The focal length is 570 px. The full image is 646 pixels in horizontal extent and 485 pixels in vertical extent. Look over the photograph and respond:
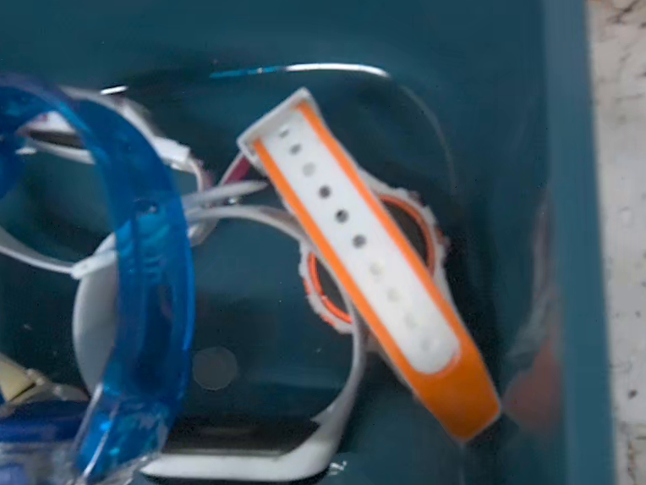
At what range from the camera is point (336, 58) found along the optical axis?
0.145 m

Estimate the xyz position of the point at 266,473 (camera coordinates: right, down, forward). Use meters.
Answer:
(-0.011, 0.044, 0.111)

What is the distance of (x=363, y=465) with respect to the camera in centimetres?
12.7

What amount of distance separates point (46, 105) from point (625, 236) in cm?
12.7

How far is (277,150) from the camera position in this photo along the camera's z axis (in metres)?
0.110

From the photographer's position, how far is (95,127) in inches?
4.35

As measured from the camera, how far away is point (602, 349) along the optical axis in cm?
6.4

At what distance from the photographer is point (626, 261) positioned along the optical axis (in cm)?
13.1

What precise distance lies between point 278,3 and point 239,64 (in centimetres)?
2.0

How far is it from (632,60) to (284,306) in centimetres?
10.0

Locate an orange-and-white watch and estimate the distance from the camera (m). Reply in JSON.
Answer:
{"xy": [371, 266], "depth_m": 0.101}

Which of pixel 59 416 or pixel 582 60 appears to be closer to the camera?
pixel 582 60

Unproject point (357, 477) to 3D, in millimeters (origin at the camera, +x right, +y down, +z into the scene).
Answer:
(8, 51, 127)

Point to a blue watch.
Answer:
(46,282)

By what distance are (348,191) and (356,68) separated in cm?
5.1

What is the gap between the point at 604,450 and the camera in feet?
0.201

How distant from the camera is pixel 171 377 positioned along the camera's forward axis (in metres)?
0.103
